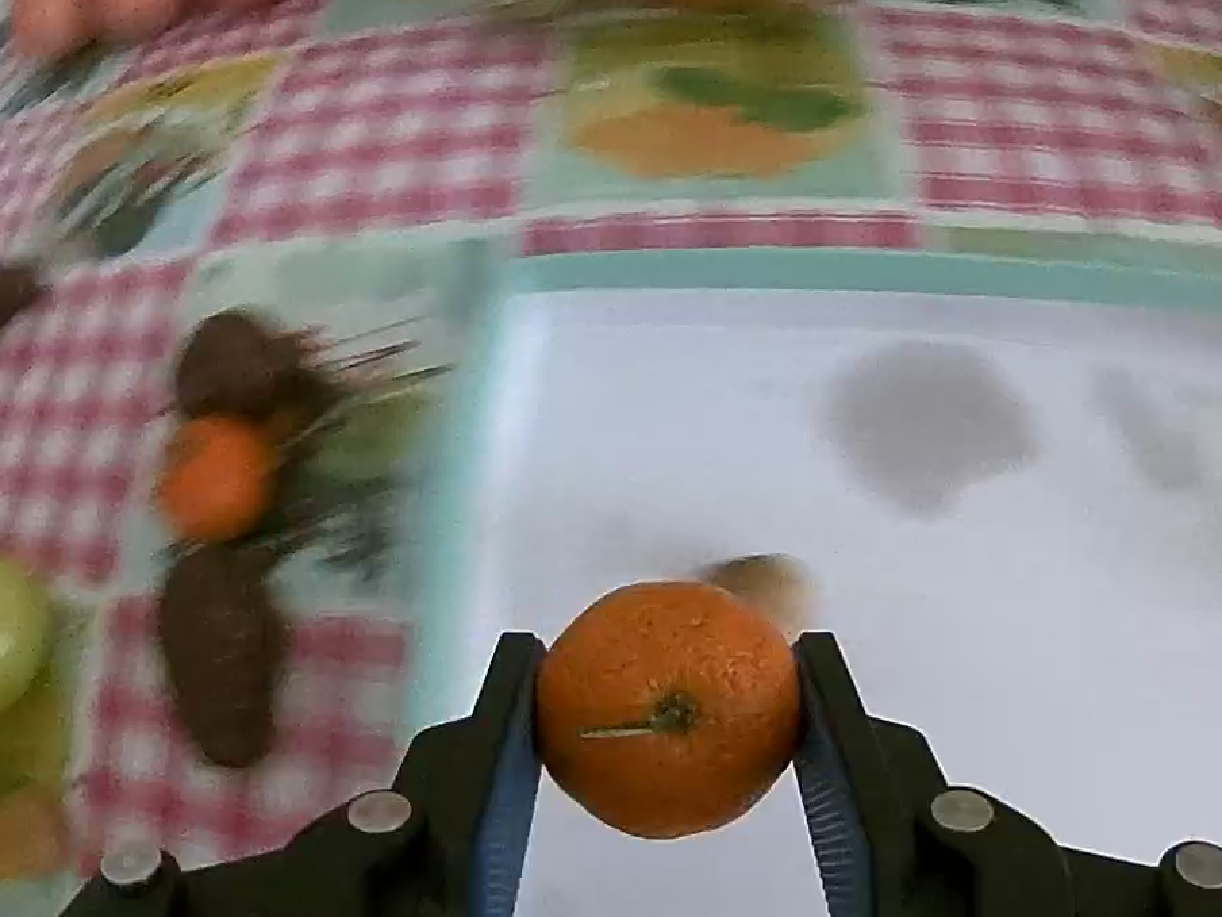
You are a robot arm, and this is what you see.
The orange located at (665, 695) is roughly 3.5 centimetres across.
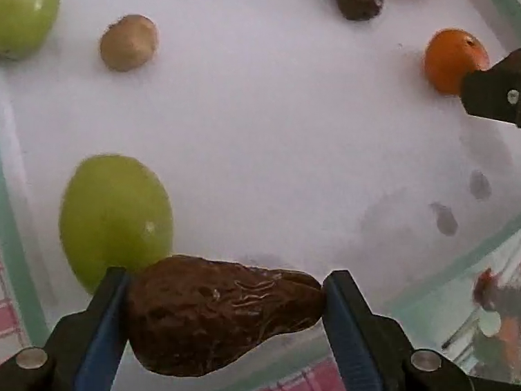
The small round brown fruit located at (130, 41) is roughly 2.7 centimetres across.
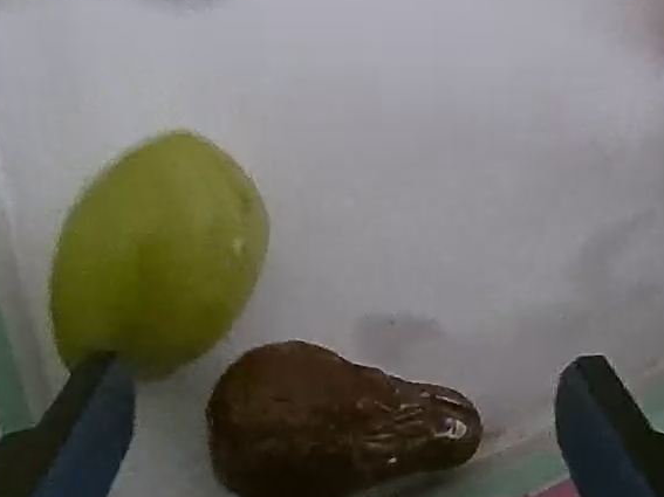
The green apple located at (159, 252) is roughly 3.8 centimetres across.
